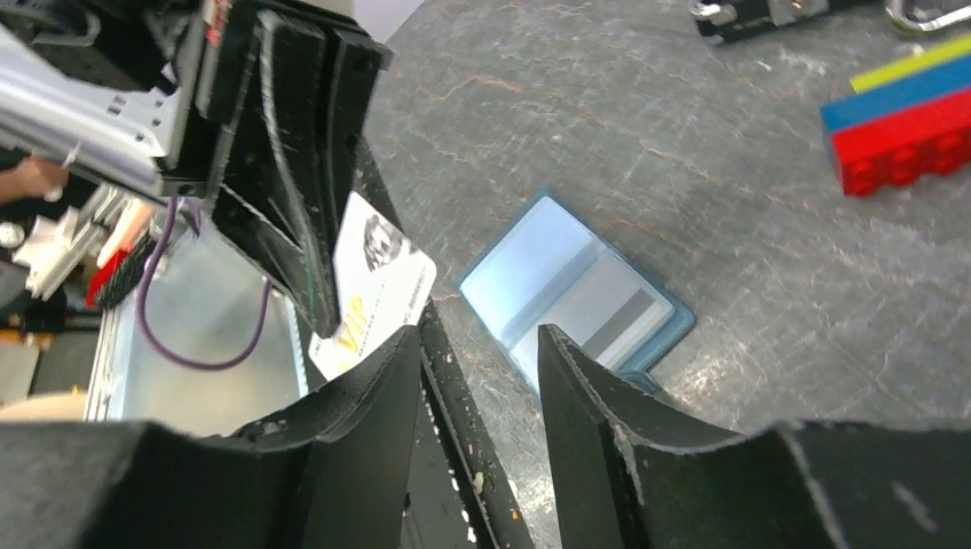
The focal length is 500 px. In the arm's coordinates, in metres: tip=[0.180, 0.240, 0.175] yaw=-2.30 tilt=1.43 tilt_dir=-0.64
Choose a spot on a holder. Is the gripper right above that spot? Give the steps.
Holder: at (551, 273)
Where the gripper would land: (648, 433)
Gap right in the picture ≈ -0.043 m
Gap up in the picture ≈ 0.109 m
Picture right, in the arm's axes = (cos(yaw), sin(yaw)) = (cos(-2.30), sin(-2.30)) = (-0.666, -0.746)
Picture up, in the arm's axes = (-sin(yaw), cos(yaw)) = (0.746, -0.666)
Move = gap right * picture right + gap up * picture up = -0.043 * (-0.666, -0.746) + 0.109 * (0.746, -0.666) = (0.110, -0.041) m
Goal = tip + move = (0.180, 0.240) + (0.110, -0.041) = (0.290, 0.199) m
Length of the move = sqrt(0.110^2 + (-0.041)^2) = 0.117 m
Lined up (within 0.02 m)? 0.117 >= 0.02, so no
